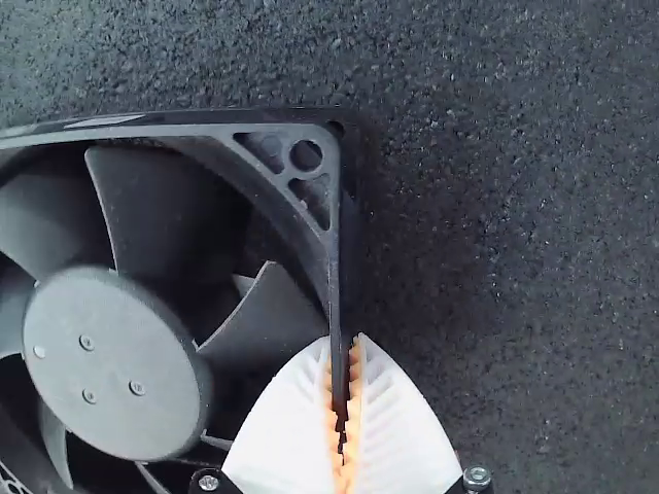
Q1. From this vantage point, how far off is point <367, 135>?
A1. 109 millimetres

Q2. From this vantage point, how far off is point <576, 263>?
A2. 111 millimetres

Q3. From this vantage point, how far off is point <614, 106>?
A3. 99 millimetres

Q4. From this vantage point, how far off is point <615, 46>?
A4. 95 millimetres

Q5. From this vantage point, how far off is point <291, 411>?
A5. 115 millimetres

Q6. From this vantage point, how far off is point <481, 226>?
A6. 111 millimetres

